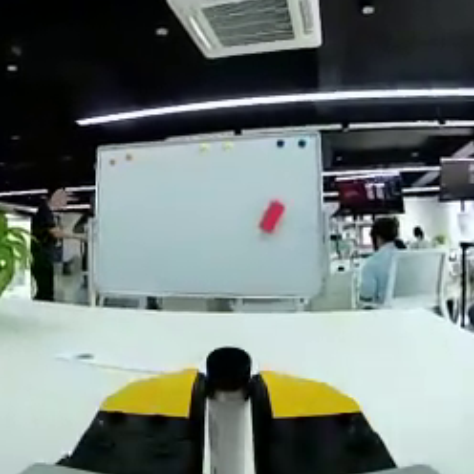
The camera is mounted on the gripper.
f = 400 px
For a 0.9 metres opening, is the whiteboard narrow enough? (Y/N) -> Y
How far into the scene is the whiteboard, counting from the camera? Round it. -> 1.5 metres
